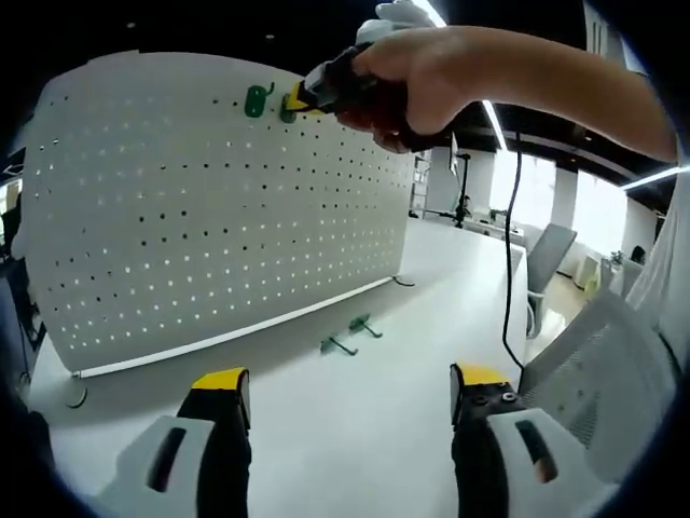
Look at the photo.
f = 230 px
Question: I'd like to know the distance between the surface at column 494, row 219 and the surface at column 491, row 119.
Options: 178 cm | 86 cm
Answer: 178 cm

Question: How far is the surface at column 382, row 219 away from the surface at column 480, row 108?
Options: 227 cm | 452 cm | 114 cm
Answer: 452 cm

Question: The surface at column 480, row 108 — depth?
Options: 301 cm | 211 cm | 148 cm
Answer: 301 cm

Question: Which is at less depth: the surface at column 362, row 416 or the surface at column 494, row 219?
Options: the surface at column 494, row 219 | the surface at column 362, row 416
Answer: the surface at column 362, row 416

Question: The surface at column 382, row 219 and the surface at column 491, row 119: which of them is farther from the lens?
Options: the surface at column 491, row 119 | the surface at column 382, row 219
Answer: the surface at column 491, row 119

Question: Checking: how far is the surface at column 192, row 192 from the surface at column 362, row 416?
Options: 58 cm | 8 cm | 30 cm | 16 cm
Answer: 30 cm

Question: Checking: how far is the surface at column 192, row 192 from my camera right now?
Options: 29 cm | 20 cm | 60 cm | 42 cm
Answer: 20 cm

Question: How far is the surface at column 468, row 96 from where the picture was taken?
Options: 6 cm | 9 cm
Answer: 9 cm

